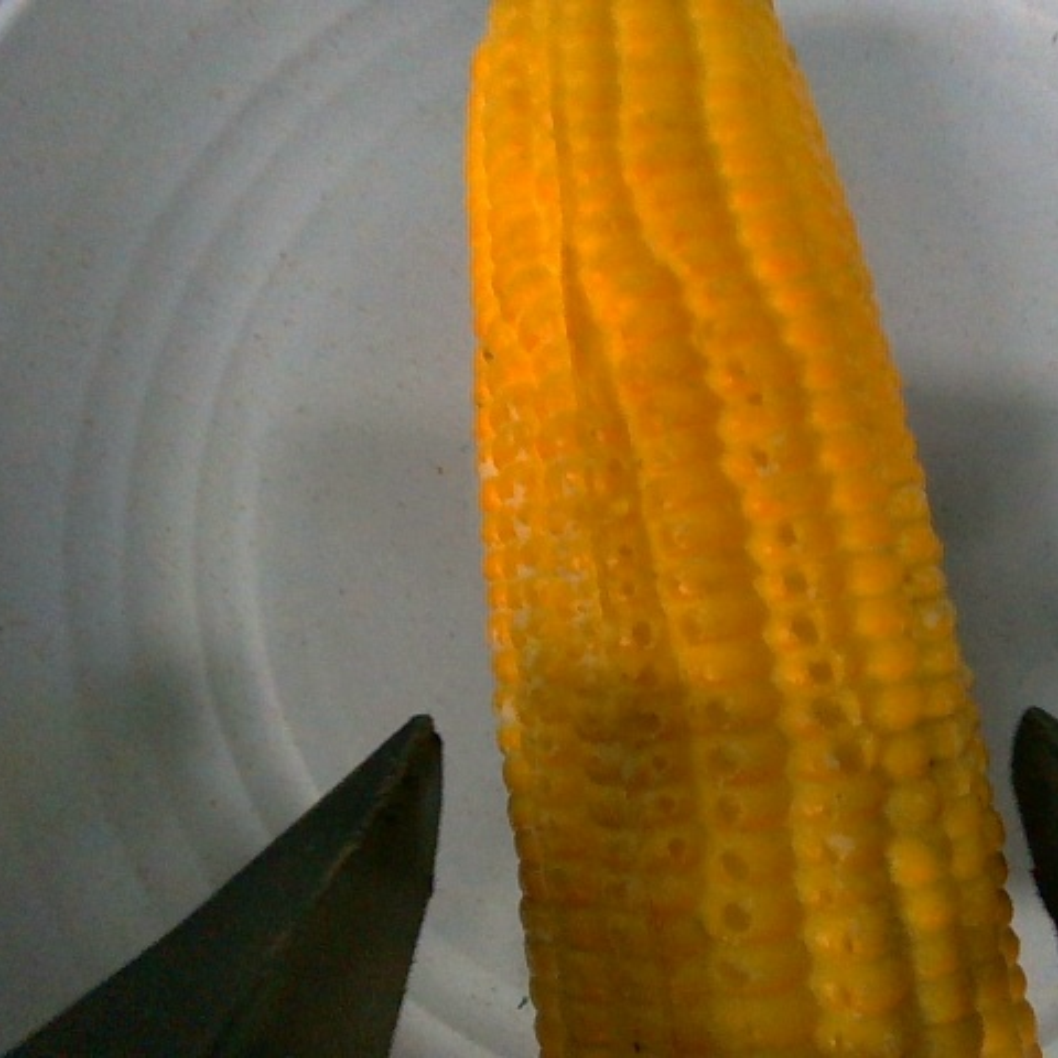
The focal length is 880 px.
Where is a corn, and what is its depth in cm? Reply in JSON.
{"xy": [759, 832], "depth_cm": 7.9}
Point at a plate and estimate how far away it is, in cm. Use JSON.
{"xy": [217, 585], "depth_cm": 12.3}
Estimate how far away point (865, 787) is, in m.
0.08
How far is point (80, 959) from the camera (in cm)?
10.8
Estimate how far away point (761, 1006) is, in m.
0.08
